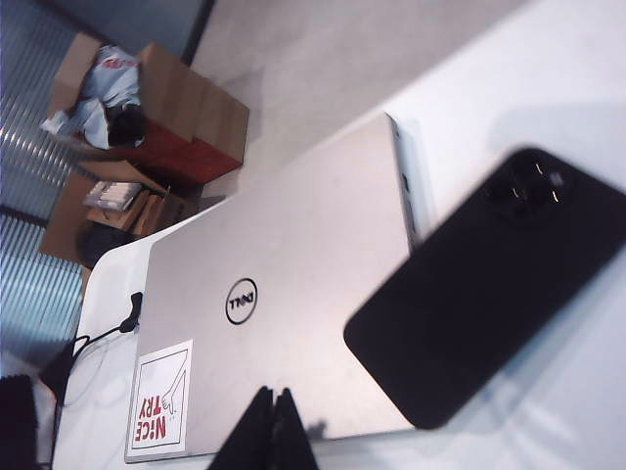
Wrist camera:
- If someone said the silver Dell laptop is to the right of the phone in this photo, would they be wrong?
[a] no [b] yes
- [b] yes
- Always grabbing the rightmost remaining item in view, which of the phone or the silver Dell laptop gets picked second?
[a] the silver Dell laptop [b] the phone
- [a] the silver Dell laptop
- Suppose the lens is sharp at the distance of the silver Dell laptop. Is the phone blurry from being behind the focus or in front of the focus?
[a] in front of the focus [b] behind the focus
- [a] in front of the focus
